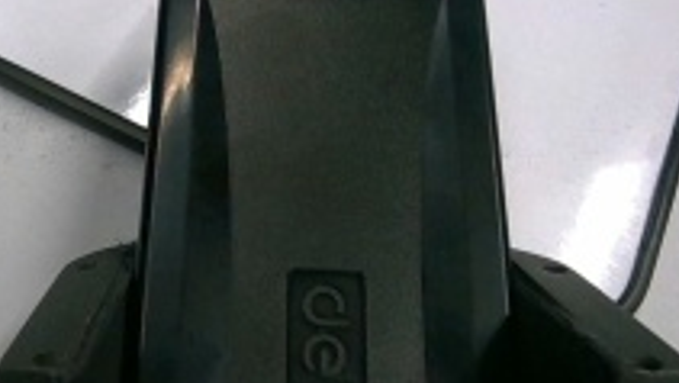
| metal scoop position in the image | Metal scoop not found. |
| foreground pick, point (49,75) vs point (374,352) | point (374,352) |
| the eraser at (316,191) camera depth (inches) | 3.4 |
